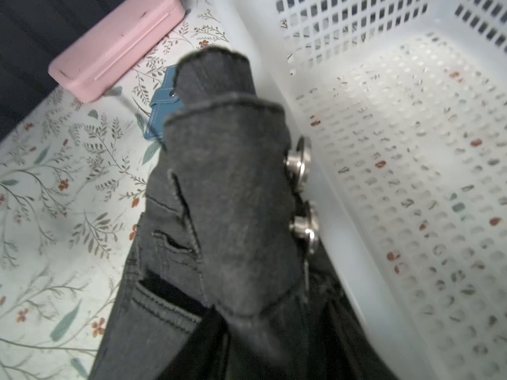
Q1. Where does the blue wallet sit, left or right, with respect to the gripper?
A1. Pretty sure it's left.

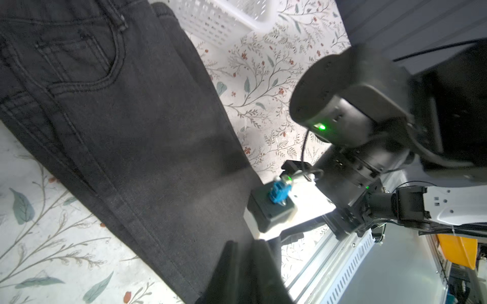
Q2. Where does the basket located at column 219, row 21 sit, left or right, with respect to the gripper?
A2. Pretty sure it's left.

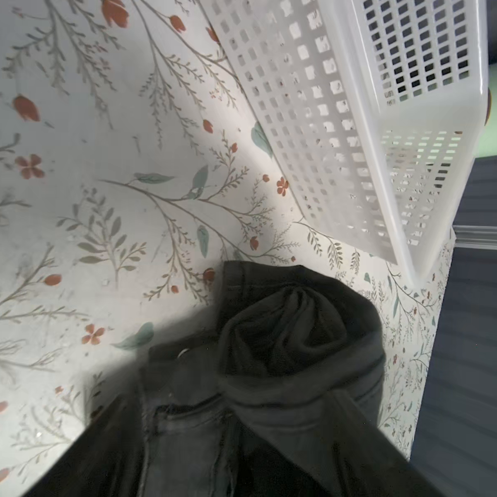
Q3. Where does the white perforated plastic basket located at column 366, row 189 sit, left or right, with respect to the gripper?
A3. Pretty sure it's right.

